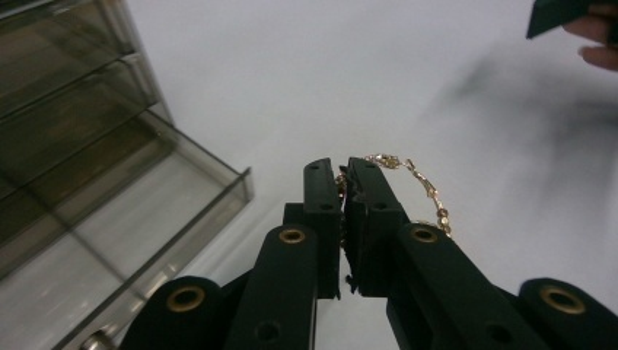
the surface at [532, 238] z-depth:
18.9 centimeters.
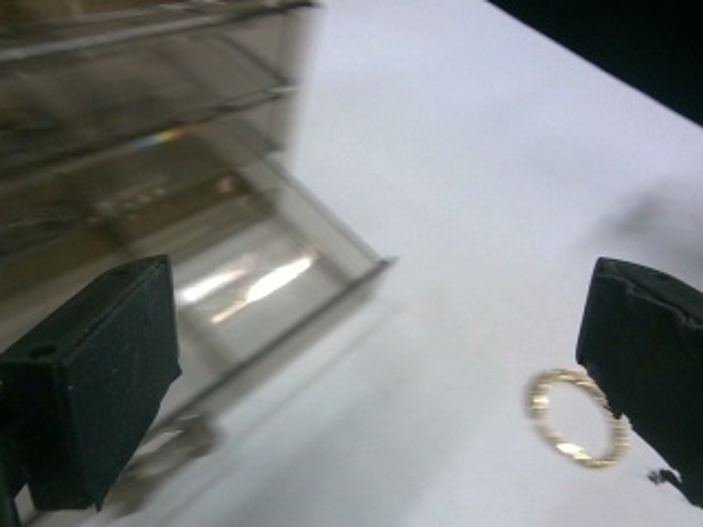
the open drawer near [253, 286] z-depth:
21.4 centimeters.
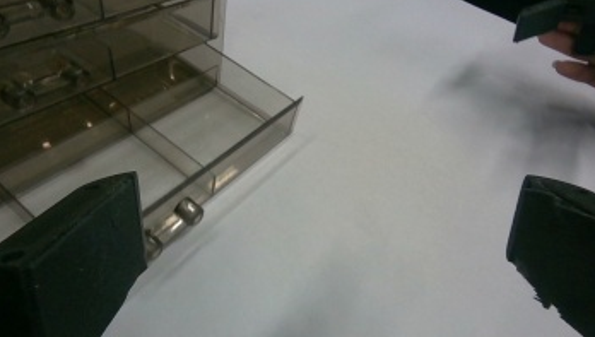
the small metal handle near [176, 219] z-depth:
17.4 centimeters.
